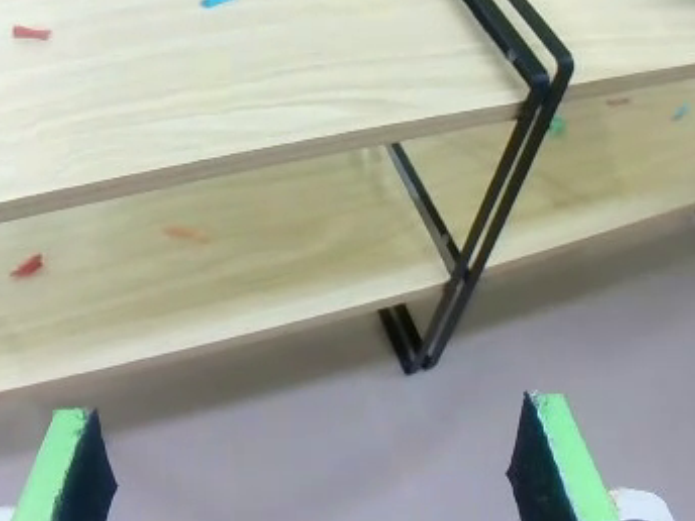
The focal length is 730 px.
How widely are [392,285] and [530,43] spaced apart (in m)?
0.200

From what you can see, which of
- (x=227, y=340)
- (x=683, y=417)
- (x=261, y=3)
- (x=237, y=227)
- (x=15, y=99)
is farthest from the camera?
(x=683, y=417)

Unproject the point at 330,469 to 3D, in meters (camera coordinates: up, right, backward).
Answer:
(-0.174, -0.013, -0.594)

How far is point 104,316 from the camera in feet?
1.535

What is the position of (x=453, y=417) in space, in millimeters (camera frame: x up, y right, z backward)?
(-138, 94, -633)

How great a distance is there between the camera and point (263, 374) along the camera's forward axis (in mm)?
632

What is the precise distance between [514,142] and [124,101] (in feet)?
0.684

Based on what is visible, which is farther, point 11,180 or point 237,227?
point 237,227

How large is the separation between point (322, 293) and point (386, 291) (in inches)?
1.76

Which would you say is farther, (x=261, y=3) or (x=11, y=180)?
(x=261, y=3)

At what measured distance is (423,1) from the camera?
39.8cm

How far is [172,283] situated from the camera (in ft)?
1.601

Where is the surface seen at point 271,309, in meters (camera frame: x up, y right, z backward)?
(-0.033, -0.050, -0.486)

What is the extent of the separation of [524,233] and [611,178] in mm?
108

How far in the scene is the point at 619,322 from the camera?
70.4 cm

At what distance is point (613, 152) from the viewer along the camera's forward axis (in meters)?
0.607

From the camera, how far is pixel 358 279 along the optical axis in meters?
0.508

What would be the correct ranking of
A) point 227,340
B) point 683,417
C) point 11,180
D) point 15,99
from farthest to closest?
point 683,417, point 227,340, point 15,99, point 11,180

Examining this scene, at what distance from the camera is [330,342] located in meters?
0.658

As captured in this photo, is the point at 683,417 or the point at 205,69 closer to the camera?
the point at 205,69

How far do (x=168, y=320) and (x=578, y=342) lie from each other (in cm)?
40.6

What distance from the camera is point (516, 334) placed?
0.683 meters

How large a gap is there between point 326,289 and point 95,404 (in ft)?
0.801
